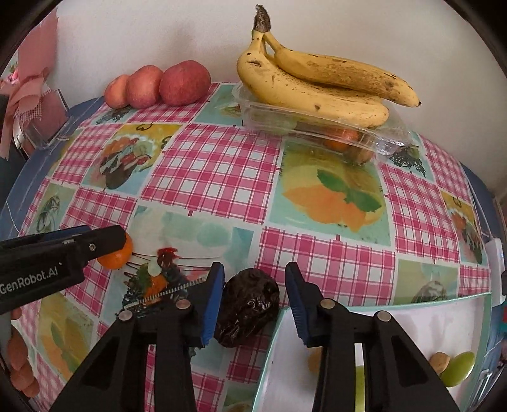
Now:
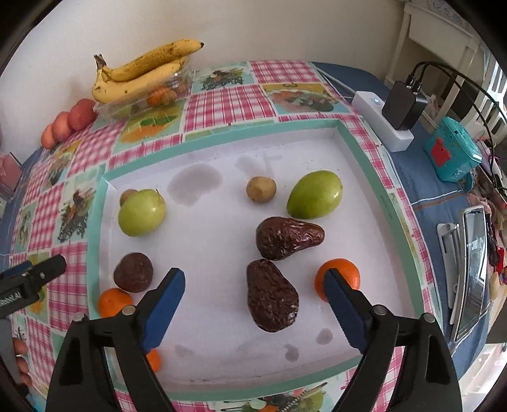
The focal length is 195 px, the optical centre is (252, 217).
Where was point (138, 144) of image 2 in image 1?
[330, 233]
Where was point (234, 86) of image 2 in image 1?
[419, 176]
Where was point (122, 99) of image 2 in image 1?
[307, 115]
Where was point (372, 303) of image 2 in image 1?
out of view
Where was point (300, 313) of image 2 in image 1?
out of view
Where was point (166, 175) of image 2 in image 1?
hidden
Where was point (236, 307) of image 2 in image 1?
out of view
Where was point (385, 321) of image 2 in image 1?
on the gripper
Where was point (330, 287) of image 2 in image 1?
on the gripper
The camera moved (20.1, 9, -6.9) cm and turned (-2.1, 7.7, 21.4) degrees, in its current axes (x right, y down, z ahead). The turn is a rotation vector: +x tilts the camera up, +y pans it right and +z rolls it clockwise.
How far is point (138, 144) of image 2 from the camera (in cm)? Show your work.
In image 1: (330, 233)
Lens distortion: too large to triangulate
Estimated depth ≈ 22.5 cm
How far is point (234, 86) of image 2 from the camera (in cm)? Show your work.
In image 1: (419, 176)
Lens distortion: too large to triangulate
Estimated depth ≈ 28.4 cm
